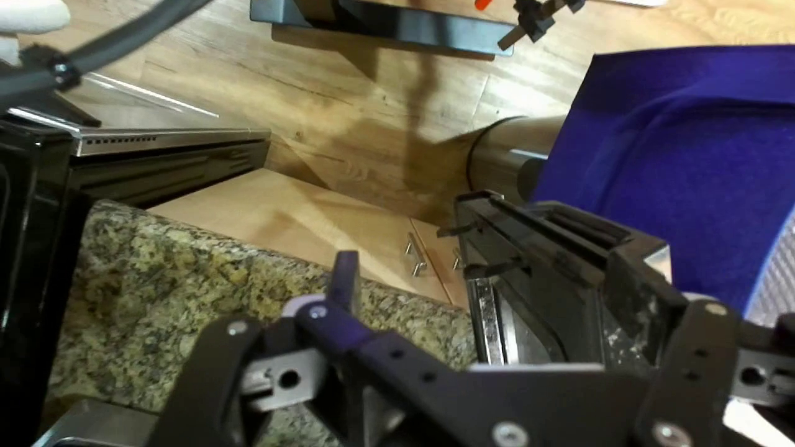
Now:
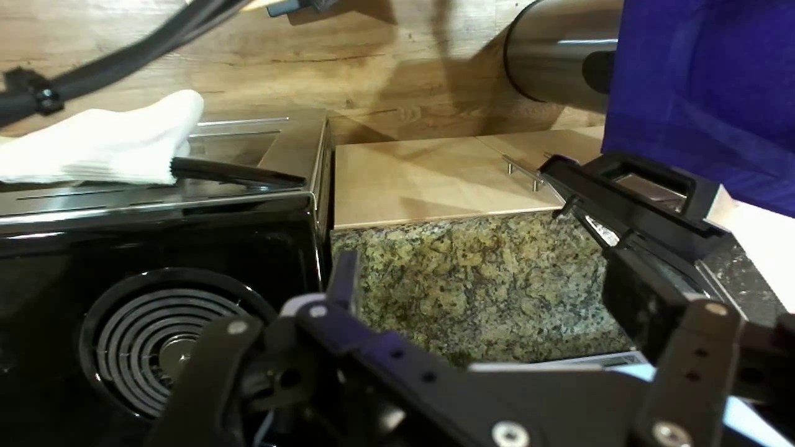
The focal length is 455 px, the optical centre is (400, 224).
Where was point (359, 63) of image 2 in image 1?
[324, 102]
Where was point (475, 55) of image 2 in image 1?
[441, 142]
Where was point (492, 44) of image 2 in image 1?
[461, 138]
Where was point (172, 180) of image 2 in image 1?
out of view
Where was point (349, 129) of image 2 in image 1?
[288, 161]
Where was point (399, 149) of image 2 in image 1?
[320, 195]
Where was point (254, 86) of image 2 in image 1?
[209, 79]
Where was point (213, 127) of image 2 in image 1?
[129, 89]
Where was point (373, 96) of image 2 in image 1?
[325, 139]
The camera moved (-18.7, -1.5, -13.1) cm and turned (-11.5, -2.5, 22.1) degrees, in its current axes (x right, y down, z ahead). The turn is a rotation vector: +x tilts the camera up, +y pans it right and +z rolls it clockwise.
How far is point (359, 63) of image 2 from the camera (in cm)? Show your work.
Match in image 1: (324, 102)
Lens distortion: small
Corrected for the turn = (324, 102) rotated by (11.5, 2.5, -22.1) degrees = (278, 39)
Disparity in x = 278 − 359 = -81 px
Pixels from centre = 278 − 400 = -122 px
Depth = (focal length × move right − pixels from centre × move ahead) ÷ disparity = (455 × (-18.7) − (-122) × (-13.1)) ÷ (-81) = (-8508.5 − 1598.2) ÷ (-81) = -10106.7 ÷ (-81) = 124.8 cm
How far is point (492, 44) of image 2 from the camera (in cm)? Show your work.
Match in image 1: (461, 138)
Lens distortion: small
Corrected for the turn = (461, 138) rotated by (11.5, 2.5, -22.1) degrees = (428, 17)
Disparity in x = 428 − 492 = -64 px
Pixels from centre = 428 − 400 = 28 px
Depth = (focal length × move right − pixels from centre × move ahead) ÷ disparity = (455 × (-18.7) − 28 × (-13.1)) ÷ (-64) = (-8508.5 − (-366.8)) ÷ (-64) = -8141.7 ÷ (-64) = 127.2 cm
